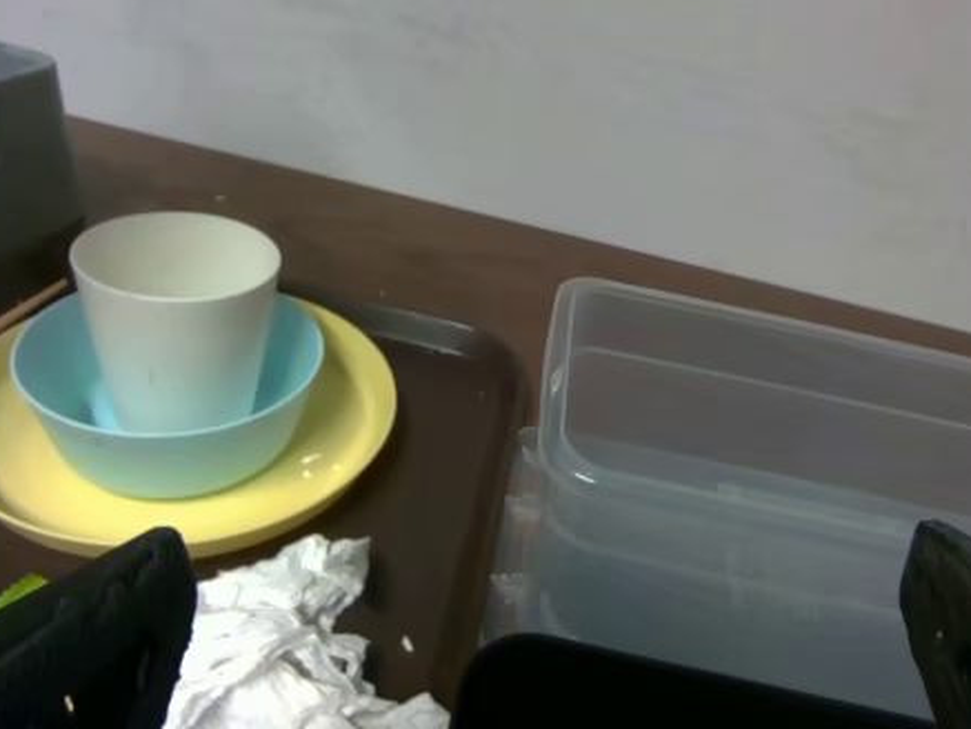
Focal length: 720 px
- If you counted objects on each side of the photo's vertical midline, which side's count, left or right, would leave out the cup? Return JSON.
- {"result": "right"}
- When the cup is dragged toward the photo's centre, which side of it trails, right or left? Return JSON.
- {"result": "left"}
